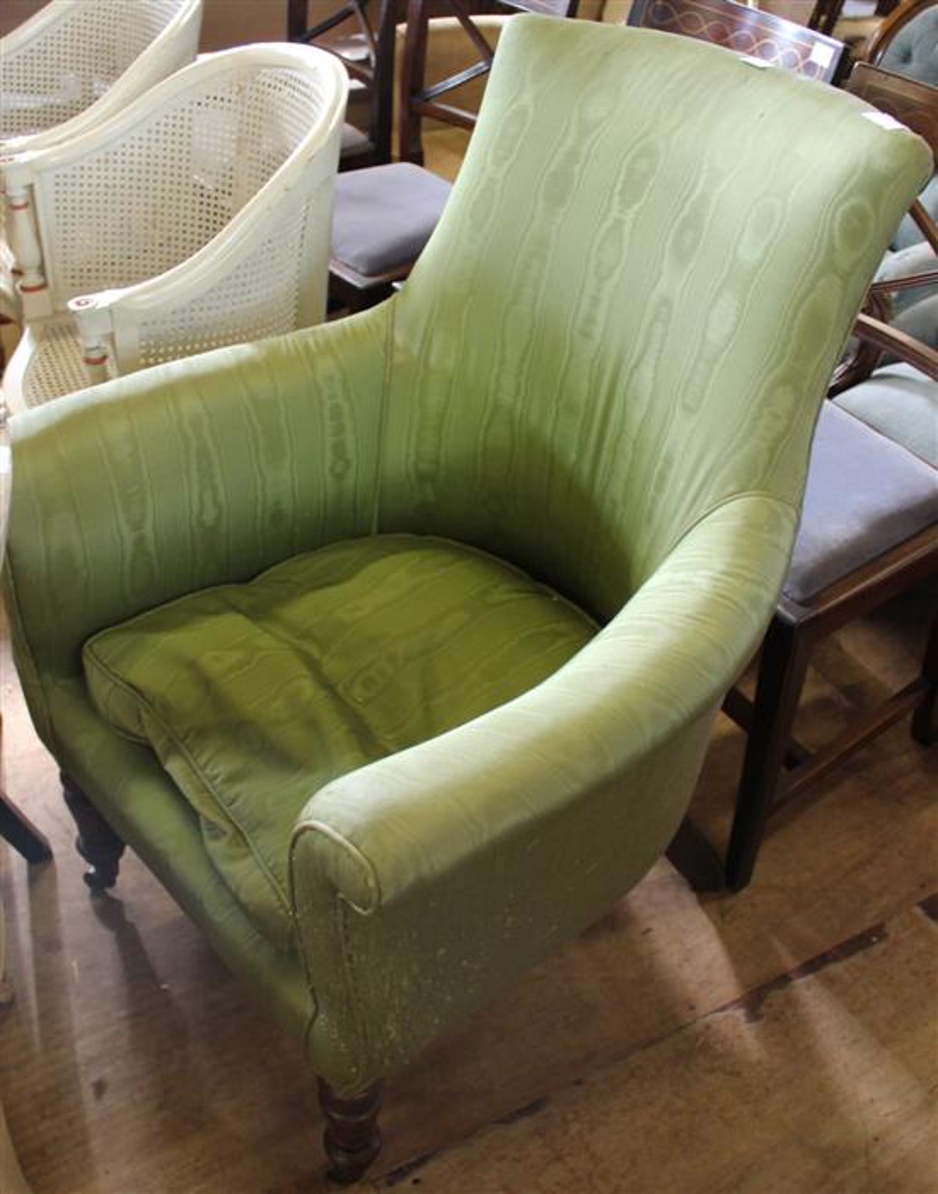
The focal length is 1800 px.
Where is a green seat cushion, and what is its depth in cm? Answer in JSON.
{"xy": [319, 684], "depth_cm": 183.7}
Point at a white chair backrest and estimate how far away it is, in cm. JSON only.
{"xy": [179, 166], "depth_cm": 241.6}
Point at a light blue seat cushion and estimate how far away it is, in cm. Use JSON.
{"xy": [386, 215], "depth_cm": 259.4}
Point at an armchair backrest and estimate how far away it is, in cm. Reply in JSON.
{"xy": [630, 299], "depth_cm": 185.2}
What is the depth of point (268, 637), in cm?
187.4
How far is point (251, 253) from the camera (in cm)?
217.1
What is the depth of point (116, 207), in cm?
241.0
